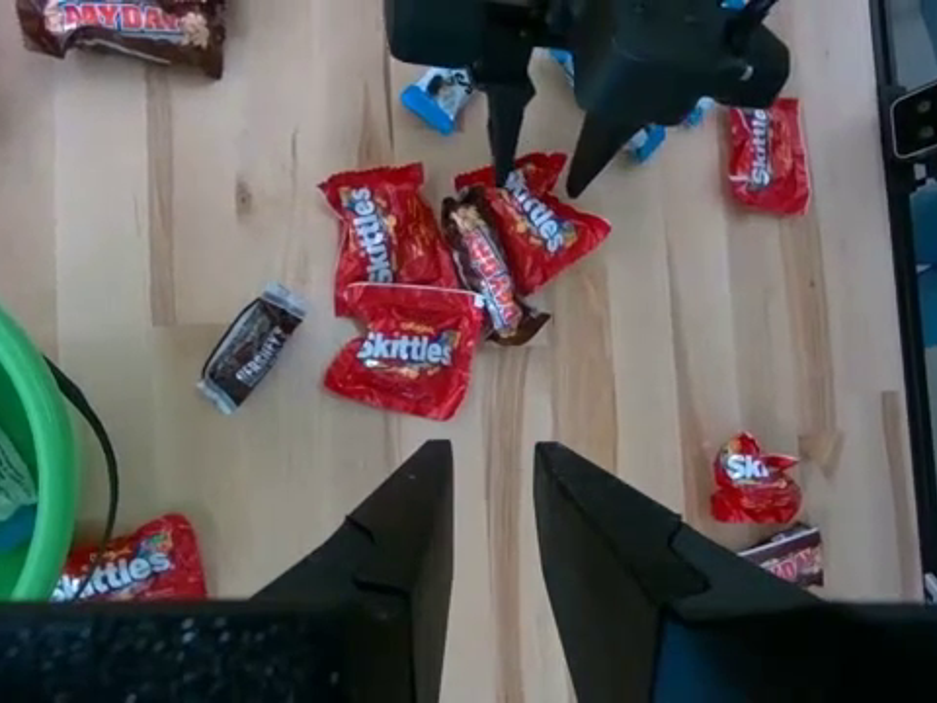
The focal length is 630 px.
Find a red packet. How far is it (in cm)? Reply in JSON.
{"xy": [391, 252], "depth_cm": 34.5}
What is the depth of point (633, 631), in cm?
6.4
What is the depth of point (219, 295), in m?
0.334
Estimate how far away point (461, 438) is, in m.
0.362
